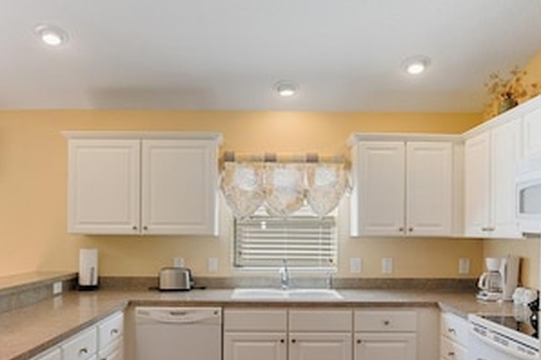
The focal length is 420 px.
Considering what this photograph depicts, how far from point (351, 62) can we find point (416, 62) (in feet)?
1.53

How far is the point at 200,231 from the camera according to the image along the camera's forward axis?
10.7ft

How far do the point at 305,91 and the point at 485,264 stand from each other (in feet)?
6.72

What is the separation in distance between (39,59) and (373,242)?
2941mm

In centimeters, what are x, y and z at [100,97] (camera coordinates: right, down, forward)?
(-141, -65, 358)

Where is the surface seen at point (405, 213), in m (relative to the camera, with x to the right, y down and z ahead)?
(1.06, 0.29, 3.28)

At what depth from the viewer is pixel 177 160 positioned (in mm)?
3314

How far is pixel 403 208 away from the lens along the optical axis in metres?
3.29

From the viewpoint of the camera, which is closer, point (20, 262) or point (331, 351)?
point (331, 351)

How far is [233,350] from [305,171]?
154cm

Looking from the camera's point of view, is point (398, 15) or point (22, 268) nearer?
point (398, 15)

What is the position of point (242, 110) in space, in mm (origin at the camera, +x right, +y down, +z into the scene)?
(-241, -562, 3675)

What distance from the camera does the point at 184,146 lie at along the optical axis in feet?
10.9

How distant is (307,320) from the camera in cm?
285

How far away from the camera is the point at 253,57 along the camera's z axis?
10.4 ft

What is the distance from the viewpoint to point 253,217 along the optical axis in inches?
142

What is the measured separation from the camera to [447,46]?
121 inches

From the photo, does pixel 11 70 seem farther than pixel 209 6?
Yes

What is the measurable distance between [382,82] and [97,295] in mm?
2760

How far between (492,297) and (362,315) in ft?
3.42

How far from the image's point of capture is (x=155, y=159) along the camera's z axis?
10.9 feet
